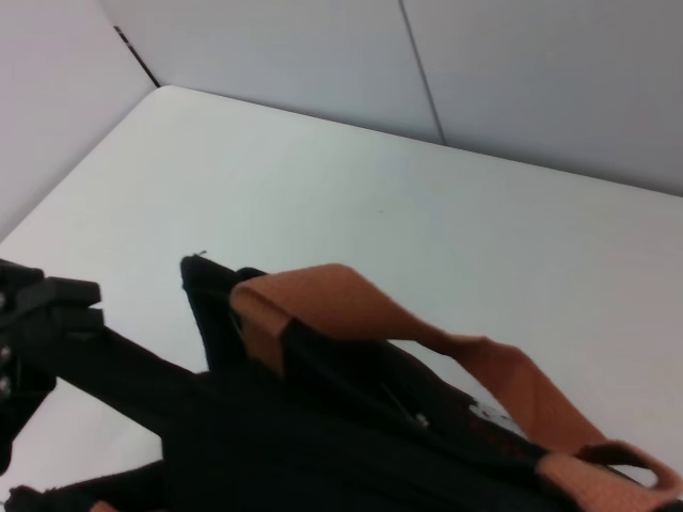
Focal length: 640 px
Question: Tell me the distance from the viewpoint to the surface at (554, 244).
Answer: approximately 45.7 cm

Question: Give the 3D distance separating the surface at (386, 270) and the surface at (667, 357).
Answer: approximately 20.0 cm

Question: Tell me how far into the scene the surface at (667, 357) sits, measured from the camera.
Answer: approximately 38.3 cm

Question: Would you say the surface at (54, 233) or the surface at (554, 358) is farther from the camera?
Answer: the surface at (54, 233)

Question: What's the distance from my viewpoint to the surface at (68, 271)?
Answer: approximately 63.2 cm

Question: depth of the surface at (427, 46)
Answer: approximately 46.5 cm

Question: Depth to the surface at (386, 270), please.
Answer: approximately 49.5 cm

